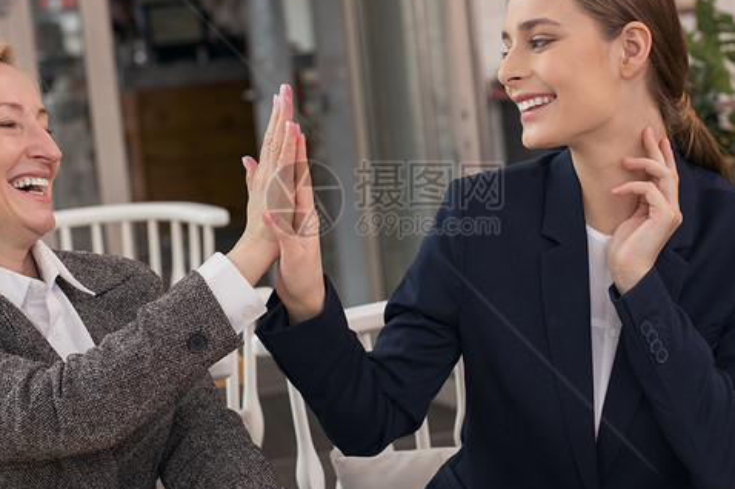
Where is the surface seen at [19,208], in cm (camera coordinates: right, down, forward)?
(-39, -4, 148)

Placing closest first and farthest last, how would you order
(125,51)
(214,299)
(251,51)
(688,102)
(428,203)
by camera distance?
(214,299), (688,102), (428,203), (251,51), (125,51)

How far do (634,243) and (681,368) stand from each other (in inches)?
5.4

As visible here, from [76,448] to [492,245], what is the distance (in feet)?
1.78

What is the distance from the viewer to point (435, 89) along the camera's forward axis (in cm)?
481

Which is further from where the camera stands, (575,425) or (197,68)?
(197,68)

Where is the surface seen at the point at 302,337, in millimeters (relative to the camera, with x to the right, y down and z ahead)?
(-69, 99, 1390)

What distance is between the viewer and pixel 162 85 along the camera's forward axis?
24.7 feet

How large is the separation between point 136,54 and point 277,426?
453cm

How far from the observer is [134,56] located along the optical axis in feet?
26.6

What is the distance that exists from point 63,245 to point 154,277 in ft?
5.06

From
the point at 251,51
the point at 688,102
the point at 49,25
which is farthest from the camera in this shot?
the point at 251,51

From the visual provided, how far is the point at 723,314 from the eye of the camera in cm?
145

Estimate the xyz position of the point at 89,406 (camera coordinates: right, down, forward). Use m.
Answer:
(-0.27, 0.15, 1.25)

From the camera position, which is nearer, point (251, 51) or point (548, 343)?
point (548, 343)

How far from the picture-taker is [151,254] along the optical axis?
3.14 meters

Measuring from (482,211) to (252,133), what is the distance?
6046mm

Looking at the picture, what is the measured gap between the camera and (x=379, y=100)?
16.9 feet

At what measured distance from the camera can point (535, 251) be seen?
1.51 m

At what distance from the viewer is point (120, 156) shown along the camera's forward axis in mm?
5086

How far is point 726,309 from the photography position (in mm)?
1449

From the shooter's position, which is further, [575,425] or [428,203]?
[428,203]

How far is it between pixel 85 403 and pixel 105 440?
0.05 meters
